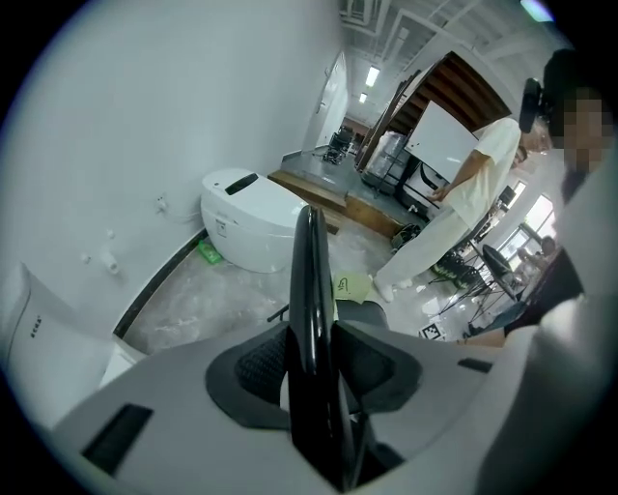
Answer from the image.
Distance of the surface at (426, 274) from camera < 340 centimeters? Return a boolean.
True
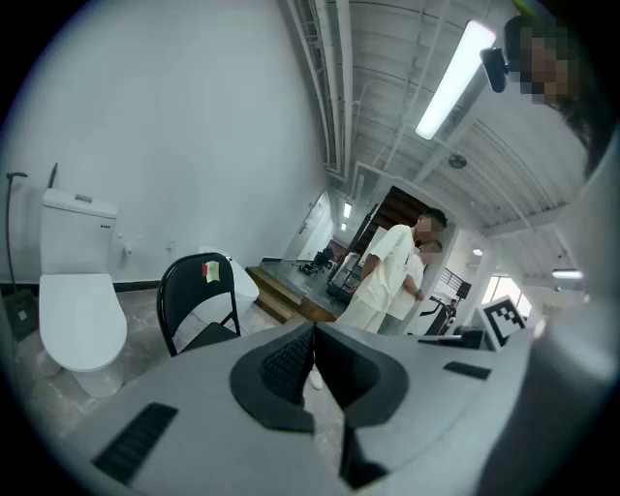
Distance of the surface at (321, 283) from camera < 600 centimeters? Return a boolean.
True
